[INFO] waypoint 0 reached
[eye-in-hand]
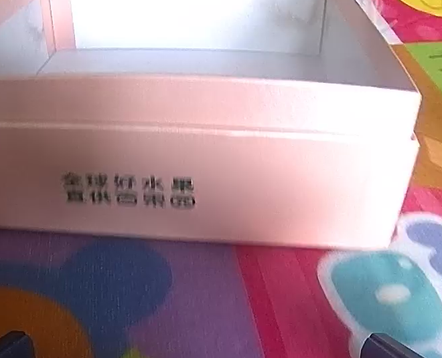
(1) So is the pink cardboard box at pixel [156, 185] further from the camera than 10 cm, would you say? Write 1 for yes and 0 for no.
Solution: 1
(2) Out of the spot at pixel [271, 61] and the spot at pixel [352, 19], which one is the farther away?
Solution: the spot at pixel [271, 61]
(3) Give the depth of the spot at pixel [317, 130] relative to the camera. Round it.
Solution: ~16 cm
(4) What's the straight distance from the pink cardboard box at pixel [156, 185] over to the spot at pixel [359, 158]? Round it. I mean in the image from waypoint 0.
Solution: ~7 cm
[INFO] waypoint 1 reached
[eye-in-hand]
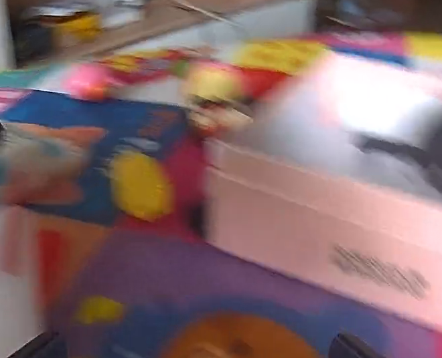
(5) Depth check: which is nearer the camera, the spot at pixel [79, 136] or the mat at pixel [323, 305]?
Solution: the mat at pixel [323, 305]
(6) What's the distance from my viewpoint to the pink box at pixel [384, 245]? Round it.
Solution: ~23 cm
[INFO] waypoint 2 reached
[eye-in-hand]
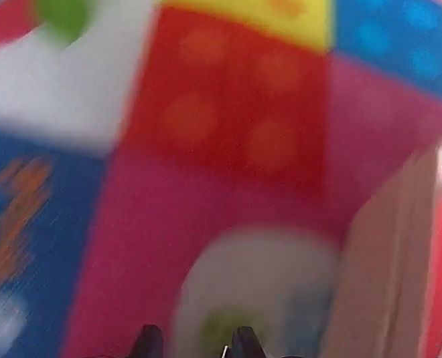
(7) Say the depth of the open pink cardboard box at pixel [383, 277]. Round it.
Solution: ~16 cm
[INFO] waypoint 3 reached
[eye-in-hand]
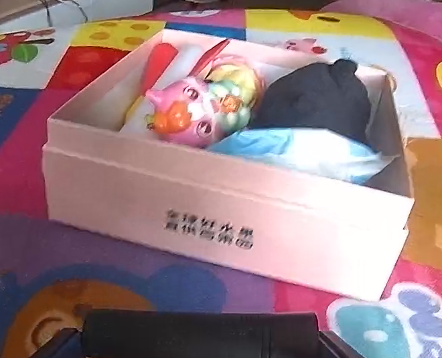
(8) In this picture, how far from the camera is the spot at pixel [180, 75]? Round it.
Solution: ~36 cm
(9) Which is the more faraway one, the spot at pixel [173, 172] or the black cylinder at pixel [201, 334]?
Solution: the spot at pixel [173, 172]
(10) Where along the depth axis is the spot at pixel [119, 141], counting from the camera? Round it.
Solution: ~25 cm
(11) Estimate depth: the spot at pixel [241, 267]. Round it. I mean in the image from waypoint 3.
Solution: ~27 cm
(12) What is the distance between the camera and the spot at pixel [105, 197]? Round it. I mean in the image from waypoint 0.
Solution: ~18 cm
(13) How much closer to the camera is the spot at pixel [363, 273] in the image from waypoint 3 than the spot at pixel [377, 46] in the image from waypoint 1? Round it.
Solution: 34 cm
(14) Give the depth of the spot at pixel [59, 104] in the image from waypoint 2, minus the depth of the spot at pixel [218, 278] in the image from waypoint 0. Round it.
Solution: 3 cm
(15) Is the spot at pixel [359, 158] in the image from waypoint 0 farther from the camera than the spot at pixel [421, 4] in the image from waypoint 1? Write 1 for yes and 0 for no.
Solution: 0
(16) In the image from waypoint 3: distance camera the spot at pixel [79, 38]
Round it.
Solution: ~54 cm
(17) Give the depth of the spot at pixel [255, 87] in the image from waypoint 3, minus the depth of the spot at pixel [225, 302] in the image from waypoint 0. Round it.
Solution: 21 cm
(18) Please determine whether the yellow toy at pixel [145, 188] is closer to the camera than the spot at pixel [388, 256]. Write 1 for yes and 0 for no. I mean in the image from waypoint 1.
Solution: 0
